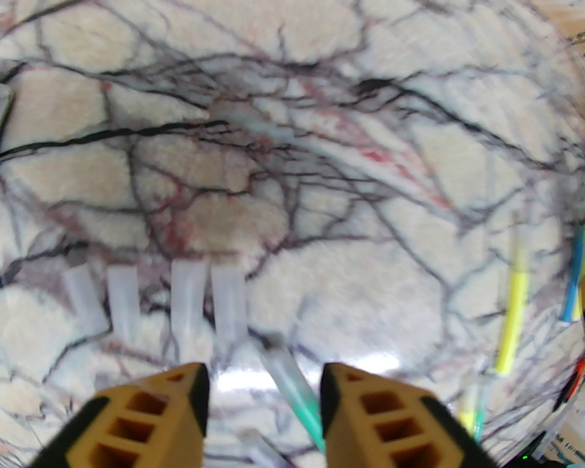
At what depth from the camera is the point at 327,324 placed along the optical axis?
0.15 meters

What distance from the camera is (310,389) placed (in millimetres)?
152

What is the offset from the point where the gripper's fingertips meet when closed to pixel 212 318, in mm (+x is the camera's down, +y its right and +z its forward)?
(1, -21, 55)

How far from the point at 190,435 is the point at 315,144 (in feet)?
0.44

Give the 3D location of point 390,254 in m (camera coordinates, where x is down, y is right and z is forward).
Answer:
(0.016, 0.068, 0.156)

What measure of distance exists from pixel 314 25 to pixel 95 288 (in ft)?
0.60

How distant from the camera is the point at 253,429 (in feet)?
0.51

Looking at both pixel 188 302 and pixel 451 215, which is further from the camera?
pixel 451 215

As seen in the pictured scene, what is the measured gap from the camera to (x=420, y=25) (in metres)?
0.15

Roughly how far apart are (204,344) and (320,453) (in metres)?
0.12

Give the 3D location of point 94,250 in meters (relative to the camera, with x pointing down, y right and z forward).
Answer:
(0.013, -0.086, 0.136)

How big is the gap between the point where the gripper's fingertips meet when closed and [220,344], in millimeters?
62

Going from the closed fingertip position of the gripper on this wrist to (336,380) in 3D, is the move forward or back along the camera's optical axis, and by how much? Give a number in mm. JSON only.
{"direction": "back", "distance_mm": 19}

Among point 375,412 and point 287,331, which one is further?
point 287,331

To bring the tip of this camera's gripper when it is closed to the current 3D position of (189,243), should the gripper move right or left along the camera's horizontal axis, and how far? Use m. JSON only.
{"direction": "left", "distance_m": 0.031}

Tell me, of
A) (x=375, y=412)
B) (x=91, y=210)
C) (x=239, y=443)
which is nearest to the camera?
(x=375, y=412)

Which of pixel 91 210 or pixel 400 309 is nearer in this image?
pixel 91 210

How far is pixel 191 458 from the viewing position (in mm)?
59

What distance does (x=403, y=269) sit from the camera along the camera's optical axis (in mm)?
158

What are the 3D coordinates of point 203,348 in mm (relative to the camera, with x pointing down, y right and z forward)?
(64, -32, 148)

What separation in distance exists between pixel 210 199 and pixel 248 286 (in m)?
0.05

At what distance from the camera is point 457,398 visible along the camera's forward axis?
178 mm

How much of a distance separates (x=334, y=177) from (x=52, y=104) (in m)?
0.16

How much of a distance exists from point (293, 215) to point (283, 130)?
4.2cm

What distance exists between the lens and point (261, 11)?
0.14 metres

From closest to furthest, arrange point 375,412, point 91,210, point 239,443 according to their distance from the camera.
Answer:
point 375,412
point 91,210
point 239,443

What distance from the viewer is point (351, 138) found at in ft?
0.48
